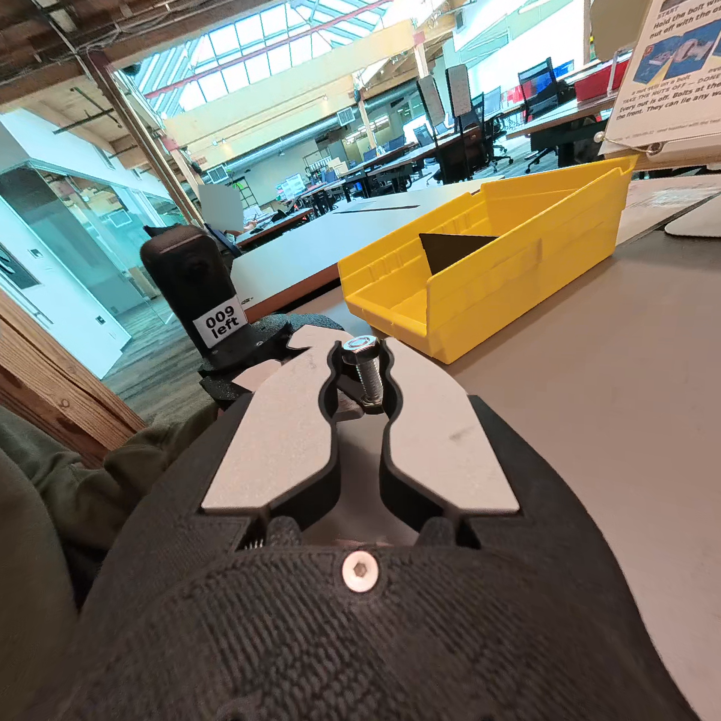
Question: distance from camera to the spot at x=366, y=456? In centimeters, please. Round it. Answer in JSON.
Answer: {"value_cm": 26}

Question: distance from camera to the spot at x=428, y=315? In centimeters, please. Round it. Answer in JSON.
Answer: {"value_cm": 27}

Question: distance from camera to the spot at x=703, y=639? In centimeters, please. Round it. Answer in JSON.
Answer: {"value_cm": 12}

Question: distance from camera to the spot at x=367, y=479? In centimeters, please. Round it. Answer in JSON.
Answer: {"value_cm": 24}

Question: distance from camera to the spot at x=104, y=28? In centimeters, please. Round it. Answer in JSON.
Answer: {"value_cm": 333}

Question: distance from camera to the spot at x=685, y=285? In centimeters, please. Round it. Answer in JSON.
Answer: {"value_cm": 28}

